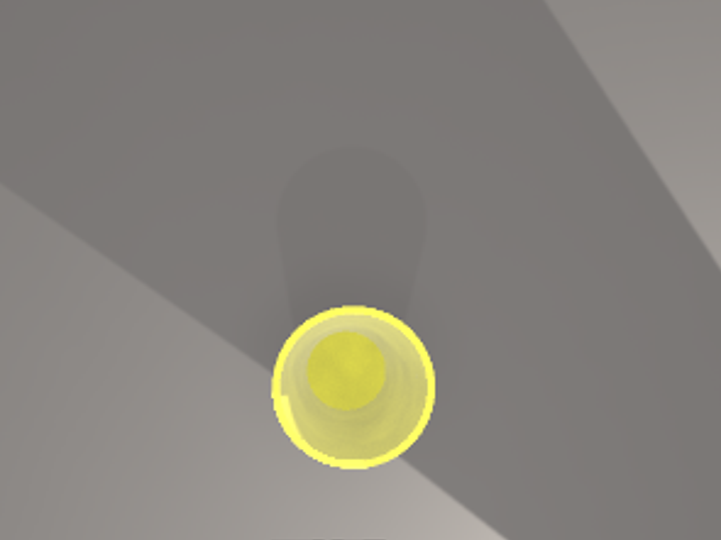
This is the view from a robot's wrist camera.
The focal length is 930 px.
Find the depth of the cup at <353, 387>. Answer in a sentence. From the viewpoint of this photo, the cup at <353, 387> is 0.469 m away.
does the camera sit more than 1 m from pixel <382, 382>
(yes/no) No
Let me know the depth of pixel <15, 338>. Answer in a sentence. From the viewpoint of this photo, pixel <15, 338> is 0.466 m away.
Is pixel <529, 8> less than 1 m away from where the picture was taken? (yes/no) Yes
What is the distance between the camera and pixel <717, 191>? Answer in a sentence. Measured from the camera, pixel <717, 191> is 0.486 m away.
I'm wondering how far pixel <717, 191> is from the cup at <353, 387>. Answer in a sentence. distance from the cup at <353, 387> to pixel <717, 191> is roughly 0.208 m
